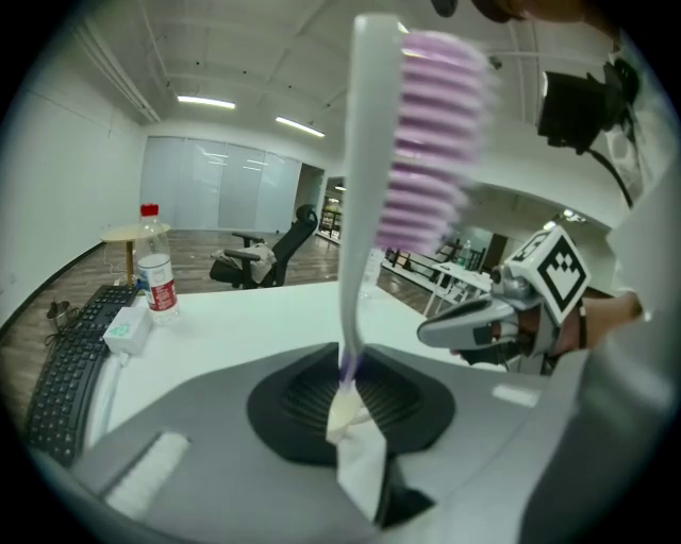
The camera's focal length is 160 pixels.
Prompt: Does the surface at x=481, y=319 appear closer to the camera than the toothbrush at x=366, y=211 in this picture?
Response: No.

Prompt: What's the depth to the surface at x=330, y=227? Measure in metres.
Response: 4.893

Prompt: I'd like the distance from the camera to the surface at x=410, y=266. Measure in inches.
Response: 142.8

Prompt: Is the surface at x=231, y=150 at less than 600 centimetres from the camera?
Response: Yes.

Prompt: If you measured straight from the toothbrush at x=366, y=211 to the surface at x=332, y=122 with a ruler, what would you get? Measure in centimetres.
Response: 547.2

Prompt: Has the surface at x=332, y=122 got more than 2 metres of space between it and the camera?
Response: Yes.

